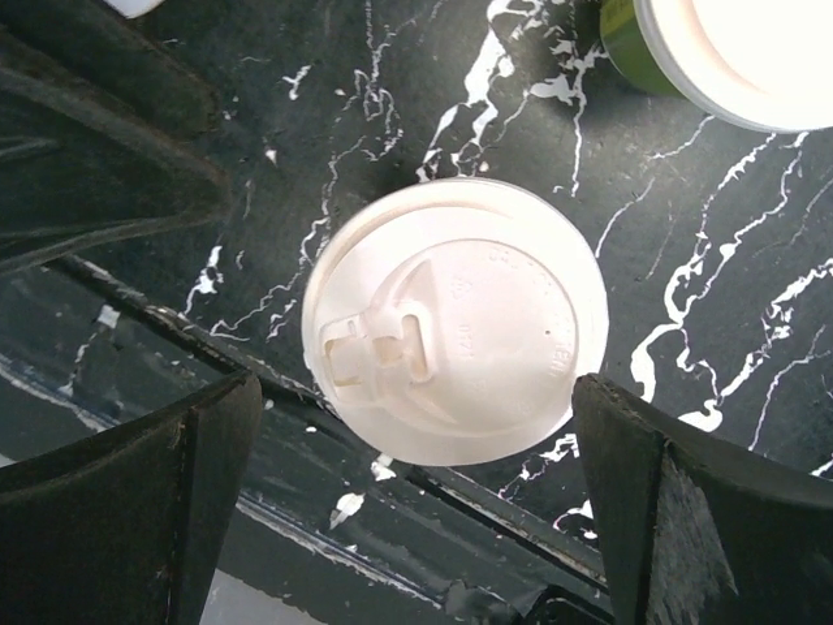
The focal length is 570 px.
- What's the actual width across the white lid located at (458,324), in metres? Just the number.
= 0.084
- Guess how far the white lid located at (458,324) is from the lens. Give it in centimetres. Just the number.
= 15.2
